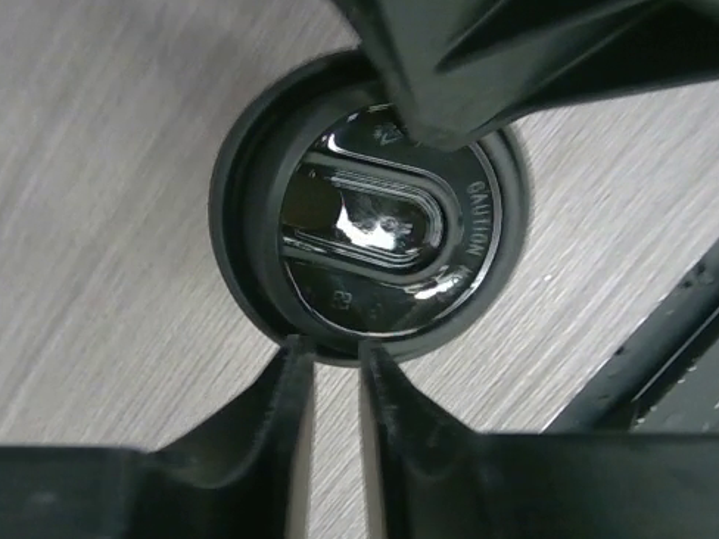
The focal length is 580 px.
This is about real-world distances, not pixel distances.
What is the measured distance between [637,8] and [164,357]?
9.03 inches

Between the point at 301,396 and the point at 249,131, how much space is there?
6.9 centimetres

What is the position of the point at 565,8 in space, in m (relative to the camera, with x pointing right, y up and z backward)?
(0.029, 0.036, -0.081)

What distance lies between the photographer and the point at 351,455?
0.290m

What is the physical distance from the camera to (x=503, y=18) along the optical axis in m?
0.092

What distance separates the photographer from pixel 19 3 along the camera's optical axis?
211 millimetres

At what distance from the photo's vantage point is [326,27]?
228mm

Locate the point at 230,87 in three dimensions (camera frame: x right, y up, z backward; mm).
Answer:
(-51, 72, -230)

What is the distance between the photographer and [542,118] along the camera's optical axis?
0.825 feet

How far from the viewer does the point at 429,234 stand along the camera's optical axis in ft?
0.491

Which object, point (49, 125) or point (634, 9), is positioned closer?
point (634, 9)

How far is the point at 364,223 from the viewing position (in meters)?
0.145

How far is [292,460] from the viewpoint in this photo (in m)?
0.082

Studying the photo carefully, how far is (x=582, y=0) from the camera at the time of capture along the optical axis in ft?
0.257

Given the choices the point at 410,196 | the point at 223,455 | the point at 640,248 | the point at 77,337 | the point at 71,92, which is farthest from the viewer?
the point at 640,248

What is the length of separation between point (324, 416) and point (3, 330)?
0.149m

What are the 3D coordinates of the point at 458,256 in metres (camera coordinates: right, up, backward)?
(0.026, 0.003, -0.153)

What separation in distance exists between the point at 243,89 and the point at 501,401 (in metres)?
0.193

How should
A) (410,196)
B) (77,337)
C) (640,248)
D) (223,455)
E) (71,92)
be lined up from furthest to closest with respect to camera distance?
(640,248) → (77,337) → (71,92) → (410,196) → (223,455)

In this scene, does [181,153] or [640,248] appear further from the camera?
[640,248]

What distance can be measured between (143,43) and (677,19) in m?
0.193

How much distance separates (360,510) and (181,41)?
9.39 inches

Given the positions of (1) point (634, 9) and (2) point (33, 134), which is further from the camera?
(2) point (33, 134)
